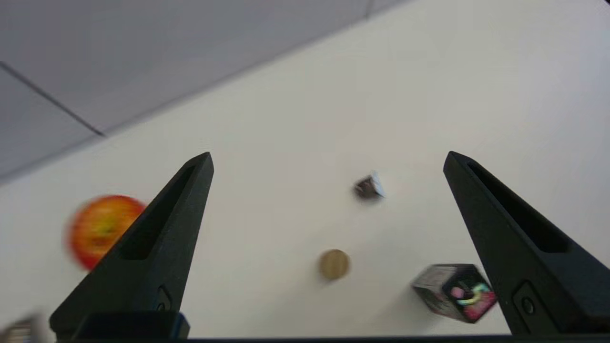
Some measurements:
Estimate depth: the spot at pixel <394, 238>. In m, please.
0.371
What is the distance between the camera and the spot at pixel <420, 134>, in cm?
41.6
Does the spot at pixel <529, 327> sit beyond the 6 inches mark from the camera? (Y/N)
N
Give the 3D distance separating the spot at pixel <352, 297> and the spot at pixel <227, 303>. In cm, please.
14.0
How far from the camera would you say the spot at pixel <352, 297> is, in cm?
34.9
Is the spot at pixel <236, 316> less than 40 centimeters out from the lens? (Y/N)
Y
